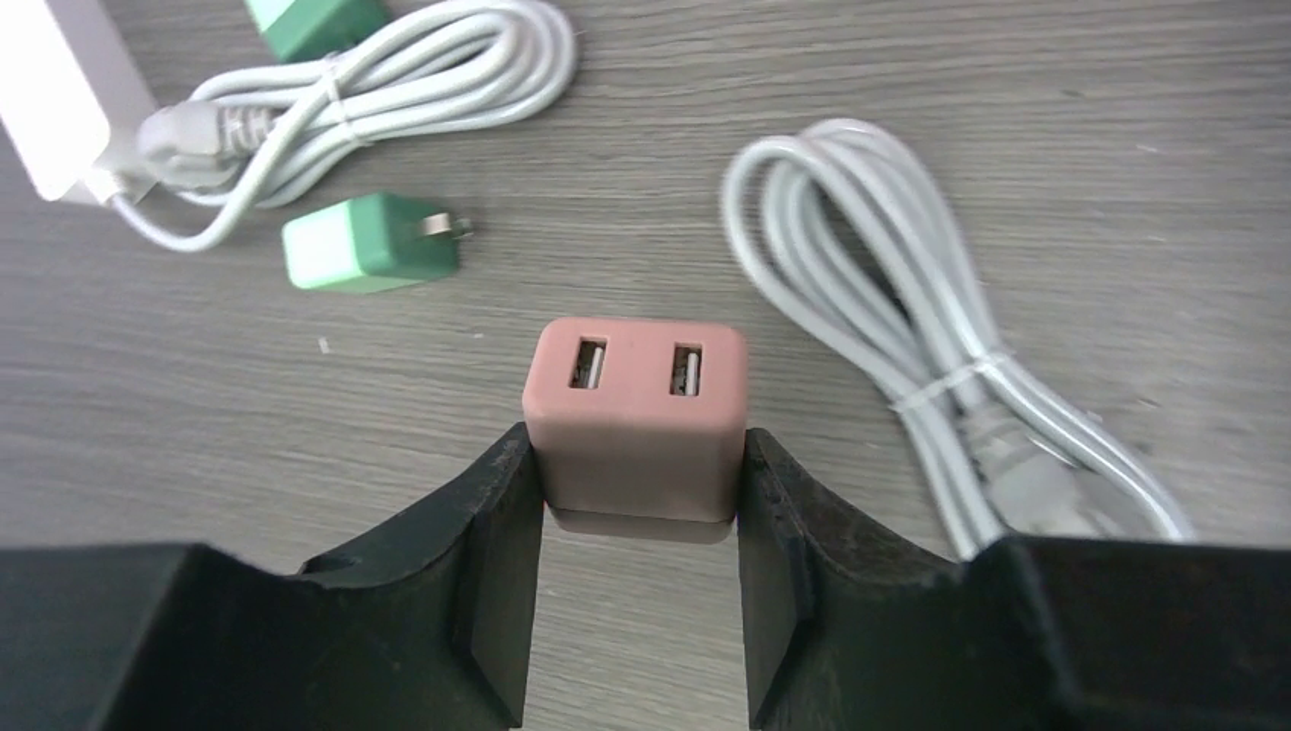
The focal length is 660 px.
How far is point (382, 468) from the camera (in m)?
0.272
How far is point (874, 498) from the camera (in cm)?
21.4
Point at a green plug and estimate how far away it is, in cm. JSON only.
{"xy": [373, 244], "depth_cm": 22.0}
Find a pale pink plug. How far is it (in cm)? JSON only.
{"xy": [638, 381], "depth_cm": 12.1}
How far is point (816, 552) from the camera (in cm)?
8.0
